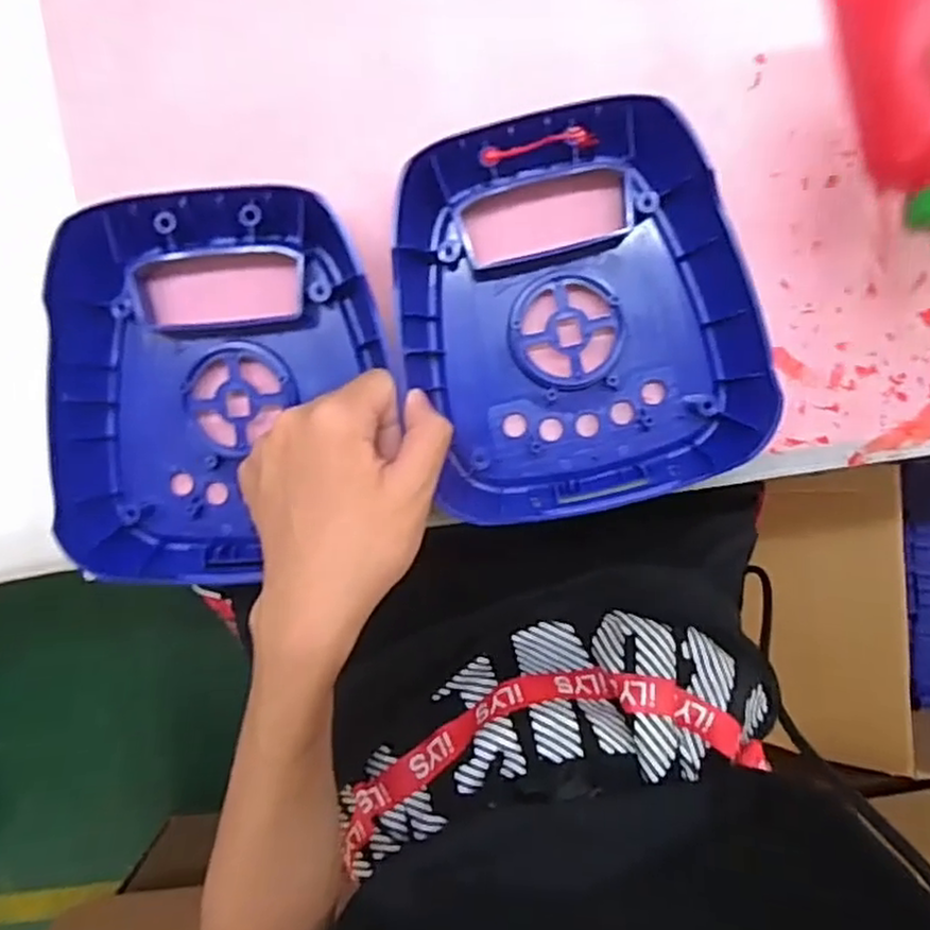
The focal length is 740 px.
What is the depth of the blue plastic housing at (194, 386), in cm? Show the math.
Endpoints: (222, 187), (222, 585)
Physical size ~ 19.1 cm
Size in the image = 585 - 187 = 398 px
Depth = focal length * physical size / size in the image = 740 * 19.1 / 398 = 35.5 cm
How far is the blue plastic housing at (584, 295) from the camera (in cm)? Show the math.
Endpoints: (519, 117), (614, 509)
Physical size ~ 19.2 cm
Size in the image = sqrt((614 - 519)**2 + (509 - 117)**2) = 403 px
Depth = focal length * physical size / size in the image = 740 * 19.2 / 403 = 35.3 cm
